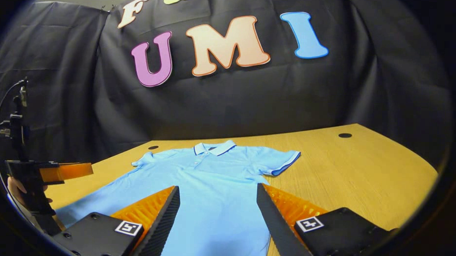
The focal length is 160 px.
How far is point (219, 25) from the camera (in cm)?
64.0
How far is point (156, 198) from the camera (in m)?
0.111
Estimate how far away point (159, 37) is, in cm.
70.3
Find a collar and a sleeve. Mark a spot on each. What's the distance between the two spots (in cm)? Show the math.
Collar: pixel (227, 145), depth ≈ 56.6 cm
Sleeve: pixel (273, 160), depth ≈ 39.6 cm
Difference in the image plane ≈ 11.6 cm
Depth difference = 56.6 - 39.6 = 17.0 cm
Total distance = sqrt(difference in the image plane^2 + depth difference^2) = sqrt(11.6^2 + 17.0^2) = 20.6 cm
